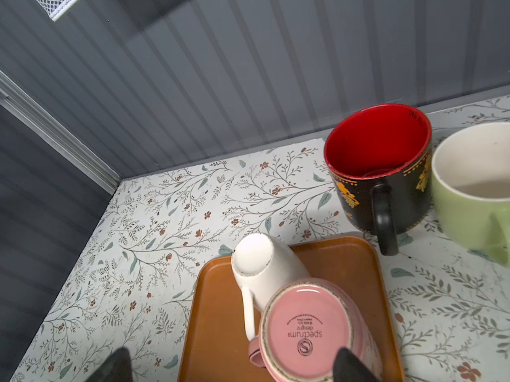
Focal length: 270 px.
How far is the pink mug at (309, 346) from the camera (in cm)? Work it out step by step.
Physical size ≈ 8.2 cm
Endpoints: (270, 373), (359, 313)
Size in the image = √((359 - 270)² + (373 - 313)²) = 107 px
Distance from the camera = focal length · physical size / size in the image = 270 · 8.2 / 107 = 20.7 cm
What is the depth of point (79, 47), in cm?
52.5
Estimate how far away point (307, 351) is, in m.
0.205
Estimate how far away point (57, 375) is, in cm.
50.2
